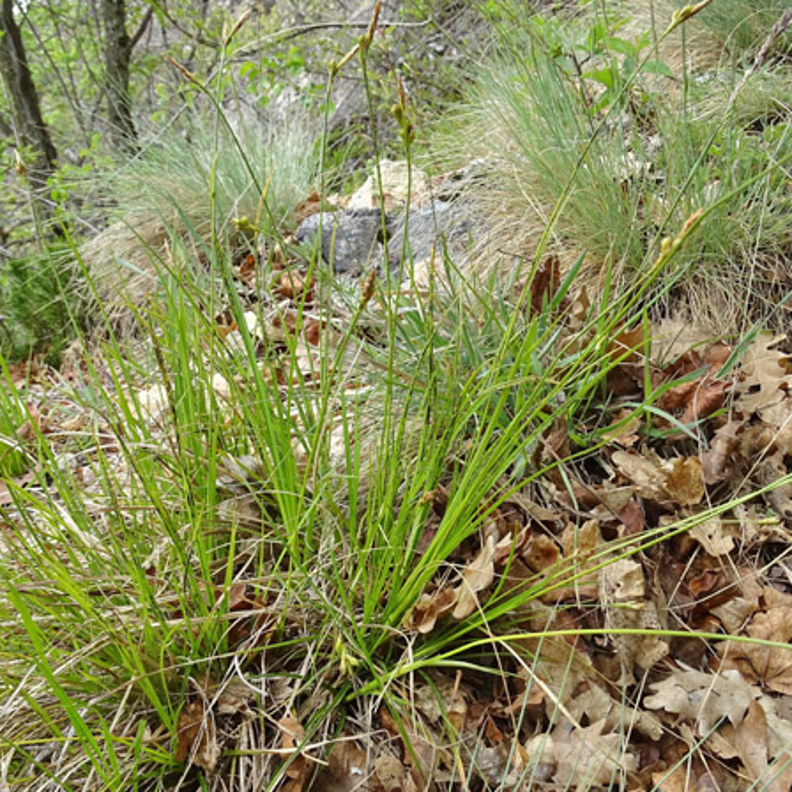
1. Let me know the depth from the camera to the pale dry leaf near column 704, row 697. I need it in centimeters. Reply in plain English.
Roughly 67.2 centimetres.
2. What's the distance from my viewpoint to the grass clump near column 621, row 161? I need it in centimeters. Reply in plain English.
Estimated at 95.4 centimetres.
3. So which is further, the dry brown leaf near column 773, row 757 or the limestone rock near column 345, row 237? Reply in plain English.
I'd go with the limestone rock.
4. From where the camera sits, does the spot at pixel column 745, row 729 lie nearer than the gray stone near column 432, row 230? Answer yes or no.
yes
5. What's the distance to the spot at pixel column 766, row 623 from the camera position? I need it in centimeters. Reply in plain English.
Roughly 70.6 centimetres from the viewpoint.
